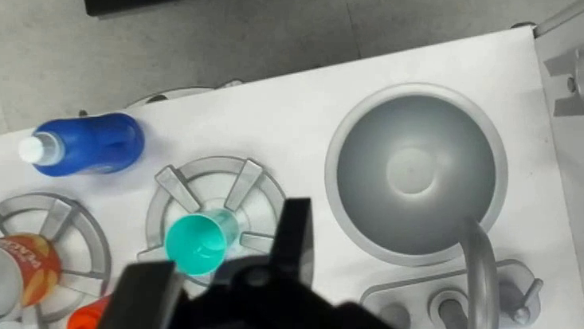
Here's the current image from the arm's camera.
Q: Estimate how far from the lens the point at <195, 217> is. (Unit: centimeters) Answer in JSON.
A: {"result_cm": 47.1}
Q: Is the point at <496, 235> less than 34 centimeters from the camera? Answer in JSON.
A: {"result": false}
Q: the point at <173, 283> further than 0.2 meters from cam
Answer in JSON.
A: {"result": false}
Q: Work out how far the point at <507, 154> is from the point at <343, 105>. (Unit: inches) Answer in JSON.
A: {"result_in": 6.0}
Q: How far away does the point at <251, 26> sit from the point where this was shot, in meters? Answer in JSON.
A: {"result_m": 0.981}
